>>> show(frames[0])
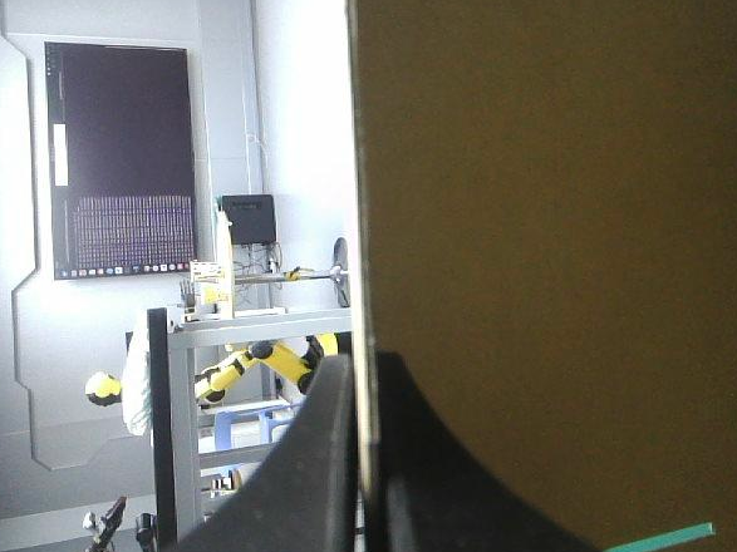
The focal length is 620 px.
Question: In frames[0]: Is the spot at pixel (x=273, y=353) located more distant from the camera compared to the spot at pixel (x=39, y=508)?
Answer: no

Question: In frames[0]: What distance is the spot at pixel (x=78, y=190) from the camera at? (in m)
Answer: 4.47 m

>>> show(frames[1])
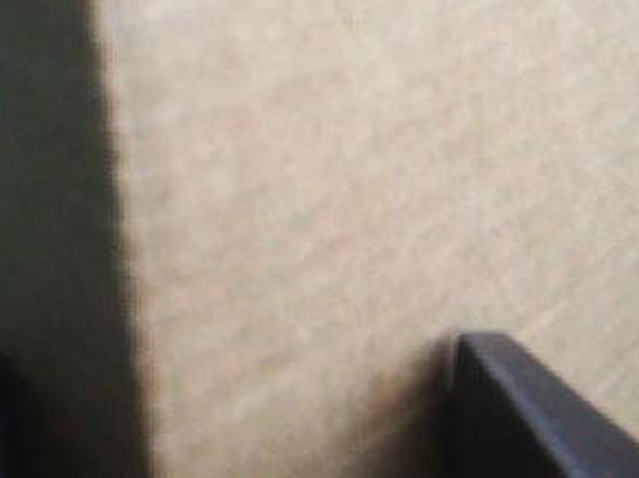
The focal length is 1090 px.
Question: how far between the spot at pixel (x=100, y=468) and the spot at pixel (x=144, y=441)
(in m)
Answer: 0.01 m

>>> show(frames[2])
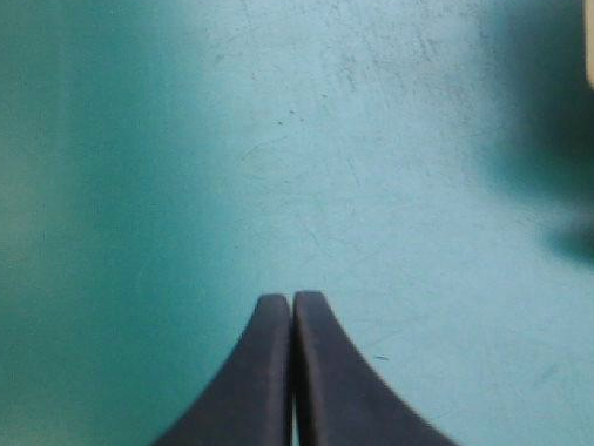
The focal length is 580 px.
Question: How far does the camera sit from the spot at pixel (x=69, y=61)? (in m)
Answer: 0.45 m

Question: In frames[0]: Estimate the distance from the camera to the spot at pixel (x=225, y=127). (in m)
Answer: 4.74 m

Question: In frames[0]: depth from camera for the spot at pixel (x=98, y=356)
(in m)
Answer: 4.54 m

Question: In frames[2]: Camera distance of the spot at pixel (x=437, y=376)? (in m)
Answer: 0.36 m

